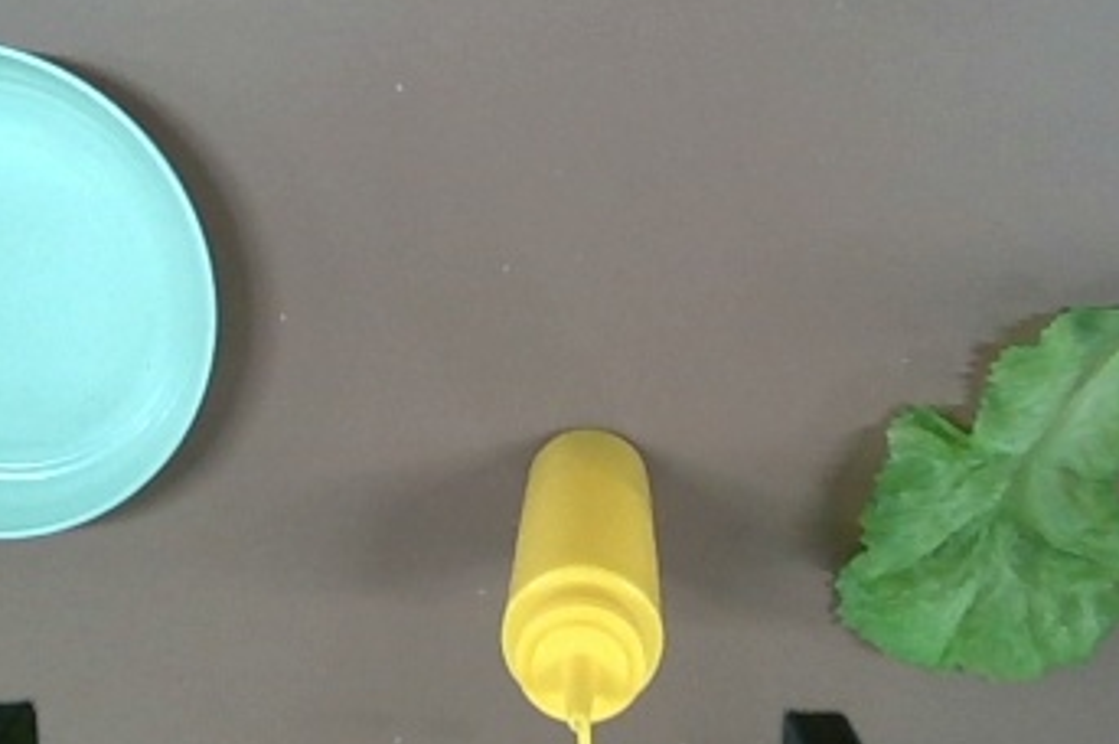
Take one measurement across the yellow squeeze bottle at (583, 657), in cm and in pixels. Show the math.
Physical span ≈ 4.0 cm
Edges: (504, 657), (660, 657)
Apparent span = 660 - 504 = 156 px
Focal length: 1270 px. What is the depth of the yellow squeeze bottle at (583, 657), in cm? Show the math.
Depth = focal length × physical span / apparent span = 1270 × 4.0 / 156 = 32.6 cm
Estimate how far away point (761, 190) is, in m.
0.474
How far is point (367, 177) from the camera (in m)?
0.486
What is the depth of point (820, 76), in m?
0.463
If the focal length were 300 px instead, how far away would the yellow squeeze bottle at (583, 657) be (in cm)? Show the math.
Depth = focal length × physical span / apparent span = 300 × 4.0 / 156 = 7.7 cm
